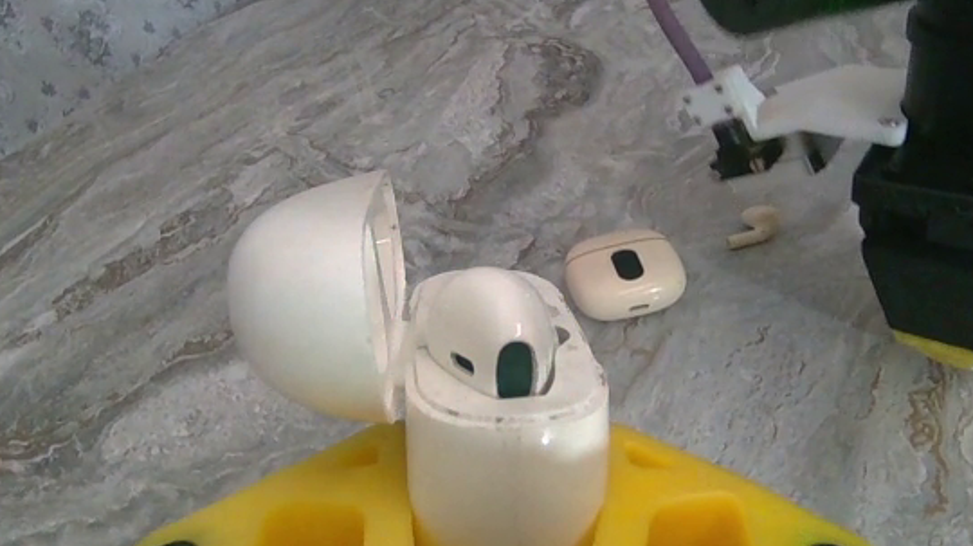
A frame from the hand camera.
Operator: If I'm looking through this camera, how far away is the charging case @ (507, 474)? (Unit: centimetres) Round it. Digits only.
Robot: 6
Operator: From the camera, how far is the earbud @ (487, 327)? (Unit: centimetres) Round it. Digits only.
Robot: 7
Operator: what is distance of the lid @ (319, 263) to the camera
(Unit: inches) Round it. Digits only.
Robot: 3
